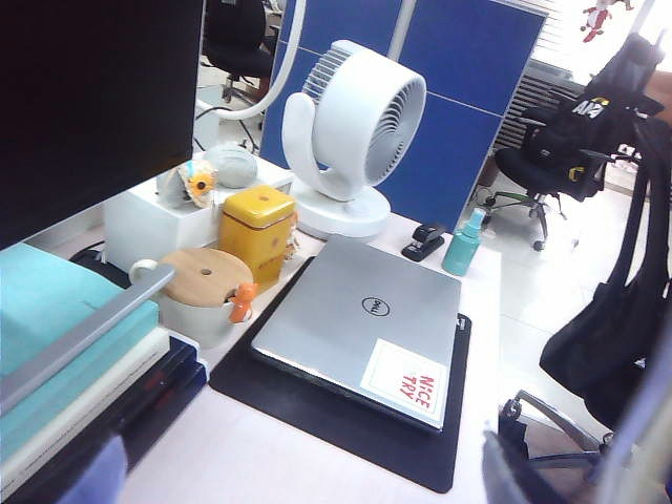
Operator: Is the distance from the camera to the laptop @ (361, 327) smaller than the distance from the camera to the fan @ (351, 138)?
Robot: Yes.
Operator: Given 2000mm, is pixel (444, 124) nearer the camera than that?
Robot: No.
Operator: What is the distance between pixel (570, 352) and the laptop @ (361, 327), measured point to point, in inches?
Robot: Around 32.1in.
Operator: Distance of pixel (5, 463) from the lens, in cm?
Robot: Around 31.1cm.
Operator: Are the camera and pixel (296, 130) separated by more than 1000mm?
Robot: No.
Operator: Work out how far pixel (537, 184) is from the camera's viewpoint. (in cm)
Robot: Around 302.9cm.
